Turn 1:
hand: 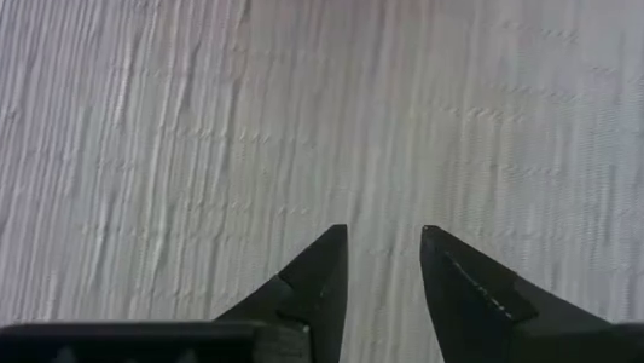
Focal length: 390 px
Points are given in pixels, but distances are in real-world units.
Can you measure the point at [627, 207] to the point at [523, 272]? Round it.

Best guess: 5 centimeters.

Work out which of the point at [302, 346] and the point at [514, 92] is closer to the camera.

The point at [302, 346], I think.

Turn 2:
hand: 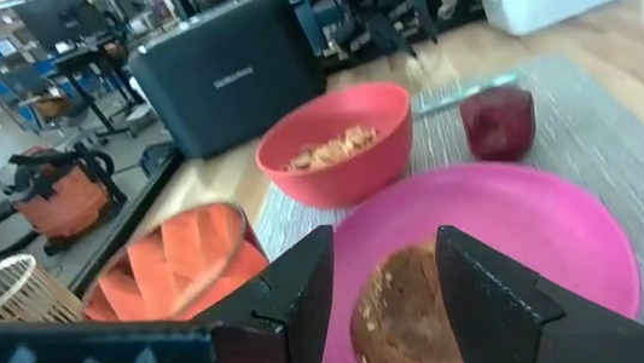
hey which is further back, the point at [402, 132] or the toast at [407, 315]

It's the point at [402, 132].

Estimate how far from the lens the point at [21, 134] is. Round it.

The point at [21, 134] sits about 475 centimeters away.

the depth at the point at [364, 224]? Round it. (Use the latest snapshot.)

Its depth is about 31 centimeters.

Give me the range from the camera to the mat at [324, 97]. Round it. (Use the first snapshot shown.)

The camera is 14 centimeters from the mat at [324, 97].

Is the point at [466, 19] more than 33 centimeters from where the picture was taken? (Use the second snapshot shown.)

Yes.

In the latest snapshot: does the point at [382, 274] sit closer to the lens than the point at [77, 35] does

Yes.

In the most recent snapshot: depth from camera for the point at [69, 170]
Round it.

The point at [69, 170] sits about 278 centimeters away.

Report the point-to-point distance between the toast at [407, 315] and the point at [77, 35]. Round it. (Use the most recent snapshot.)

Somewhere around 527 centimeters.

